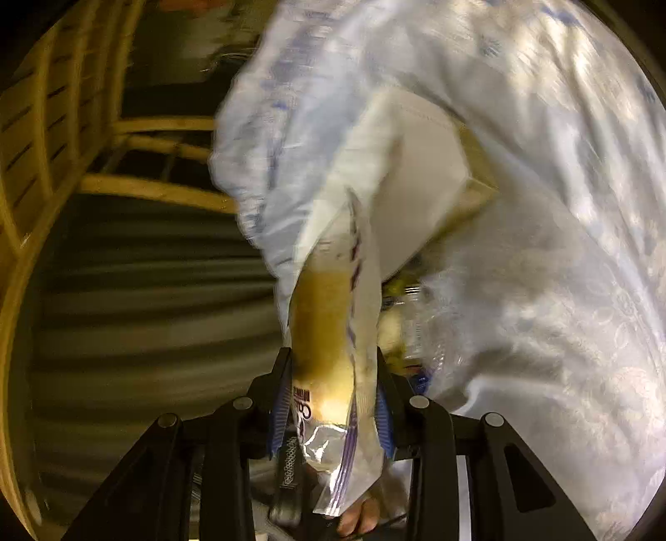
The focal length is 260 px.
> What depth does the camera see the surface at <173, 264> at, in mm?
1370 mm
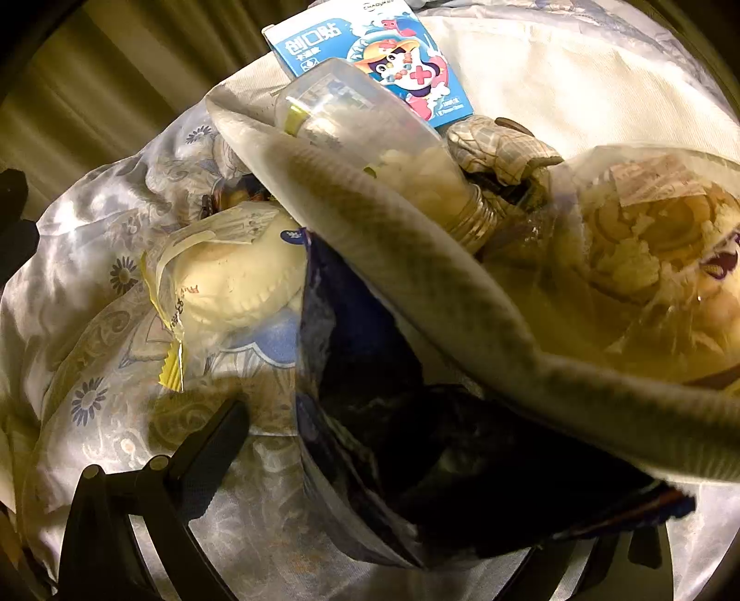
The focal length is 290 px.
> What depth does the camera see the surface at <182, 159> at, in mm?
174 mm
